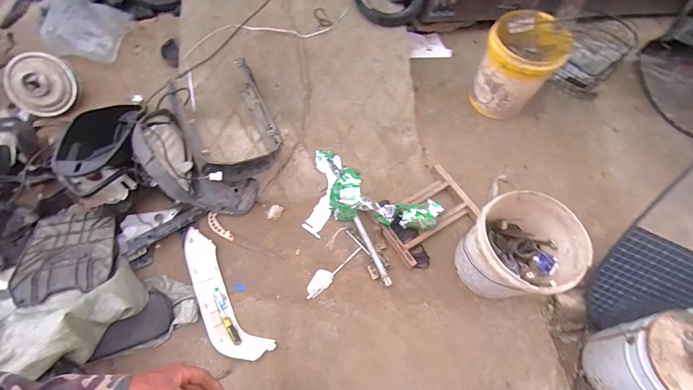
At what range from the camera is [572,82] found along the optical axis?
159.9 cm

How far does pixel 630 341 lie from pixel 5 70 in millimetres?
2466

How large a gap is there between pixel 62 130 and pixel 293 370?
4.398 ft

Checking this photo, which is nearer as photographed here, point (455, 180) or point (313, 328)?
point (313, 328)

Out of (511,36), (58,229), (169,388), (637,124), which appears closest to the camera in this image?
(169,388)

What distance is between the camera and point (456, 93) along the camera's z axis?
65.32 inches

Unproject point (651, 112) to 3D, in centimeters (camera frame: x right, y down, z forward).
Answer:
(146.7, -39.8, 159.9)

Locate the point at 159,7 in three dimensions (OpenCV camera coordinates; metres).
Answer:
(-0.905, -0.905, 1.607)

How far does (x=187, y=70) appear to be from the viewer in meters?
1.42

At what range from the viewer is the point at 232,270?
4.145ft

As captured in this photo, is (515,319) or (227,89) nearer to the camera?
(515,319)

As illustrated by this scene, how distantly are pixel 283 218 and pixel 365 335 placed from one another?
0.55 metres

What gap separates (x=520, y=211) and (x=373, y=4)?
117.1 centimetres

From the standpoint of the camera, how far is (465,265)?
3.985 feet

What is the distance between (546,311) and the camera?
1.28 meters

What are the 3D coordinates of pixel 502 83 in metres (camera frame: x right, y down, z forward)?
(0.651, -0.467, 1.392)

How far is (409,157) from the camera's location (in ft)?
4.84

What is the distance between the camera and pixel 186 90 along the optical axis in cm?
136.1

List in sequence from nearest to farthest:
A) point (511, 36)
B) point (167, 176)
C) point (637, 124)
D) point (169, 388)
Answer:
point (169, 388)
point (167, 176)
point (511, 36)
point (637, 124)

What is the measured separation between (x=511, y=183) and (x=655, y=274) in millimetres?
567

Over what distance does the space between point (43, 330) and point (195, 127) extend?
2.717ft

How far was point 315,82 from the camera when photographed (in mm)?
1509

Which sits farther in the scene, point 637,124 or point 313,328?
point 637,124
